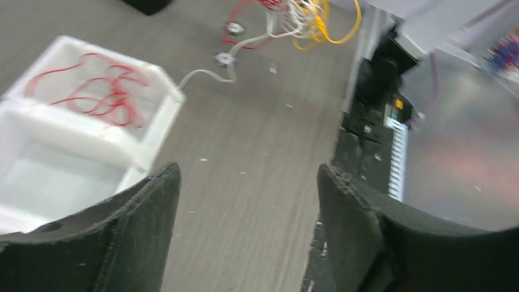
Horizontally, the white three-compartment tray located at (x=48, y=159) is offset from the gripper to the left.
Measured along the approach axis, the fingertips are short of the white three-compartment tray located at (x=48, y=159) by 6.0 in.
